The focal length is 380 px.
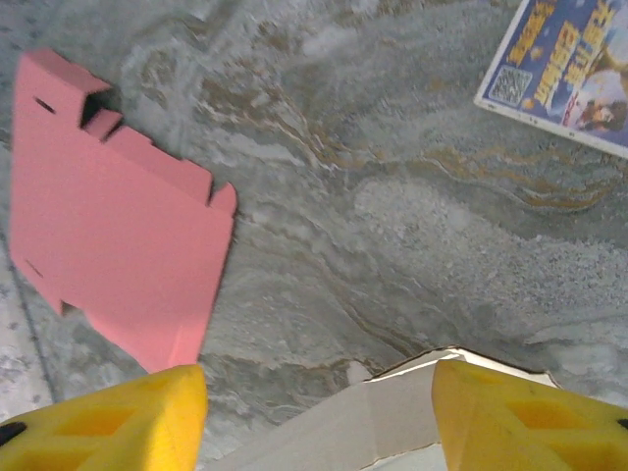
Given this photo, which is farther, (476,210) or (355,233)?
(355,233)

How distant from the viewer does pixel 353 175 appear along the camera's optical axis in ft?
0.795

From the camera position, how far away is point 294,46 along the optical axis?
25.0 centimetres

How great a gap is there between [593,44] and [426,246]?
0.120 metres

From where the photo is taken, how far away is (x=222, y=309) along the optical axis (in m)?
0.329

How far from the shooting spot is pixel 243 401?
13.17 inches

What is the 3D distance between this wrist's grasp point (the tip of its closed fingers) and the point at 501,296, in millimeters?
151

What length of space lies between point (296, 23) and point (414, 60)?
0.282 feet

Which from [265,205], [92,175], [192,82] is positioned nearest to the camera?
[265,205]

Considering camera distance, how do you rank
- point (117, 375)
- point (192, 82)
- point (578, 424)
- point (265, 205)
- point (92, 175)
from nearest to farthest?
1. point (578, 424)
2. point (265, 205)
3. point (192, 82)
4. point (92, 175)
5. point (117, 375)

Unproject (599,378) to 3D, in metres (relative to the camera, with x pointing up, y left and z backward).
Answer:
(-0.070, -0.140, -0.188)

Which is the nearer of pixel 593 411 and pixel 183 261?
pixel 593 411

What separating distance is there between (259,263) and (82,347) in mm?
340

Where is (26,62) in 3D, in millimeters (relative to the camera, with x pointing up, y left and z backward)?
(176, 292, -385)

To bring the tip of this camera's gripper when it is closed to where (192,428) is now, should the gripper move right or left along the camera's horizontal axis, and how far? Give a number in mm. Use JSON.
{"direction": "left", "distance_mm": 29}

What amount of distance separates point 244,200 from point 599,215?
22.2 centimetres

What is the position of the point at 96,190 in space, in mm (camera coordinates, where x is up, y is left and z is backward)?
(43, 207, -361)

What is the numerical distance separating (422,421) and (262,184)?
0.208 metres

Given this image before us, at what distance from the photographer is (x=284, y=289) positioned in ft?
0.947

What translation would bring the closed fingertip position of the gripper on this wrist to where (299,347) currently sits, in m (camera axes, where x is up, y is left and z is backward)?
(-0.049, 0.013, -0.196)

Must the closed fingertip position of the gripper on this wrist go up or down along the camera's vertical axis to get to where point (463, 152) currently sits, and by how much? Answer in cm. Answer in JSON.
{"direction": "up", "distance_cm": 8.0}

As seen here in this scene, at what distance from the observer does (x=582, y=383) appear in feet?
0.629

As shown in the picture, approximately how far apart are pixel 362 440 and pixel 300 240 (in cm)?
16.8

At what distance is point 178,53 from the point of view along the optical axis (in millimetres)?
309

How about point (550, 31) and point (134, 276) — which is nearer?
point (550, 31)

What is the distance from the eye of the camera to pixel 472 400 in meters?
0.072

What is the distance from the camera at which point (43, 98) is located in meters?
0.373
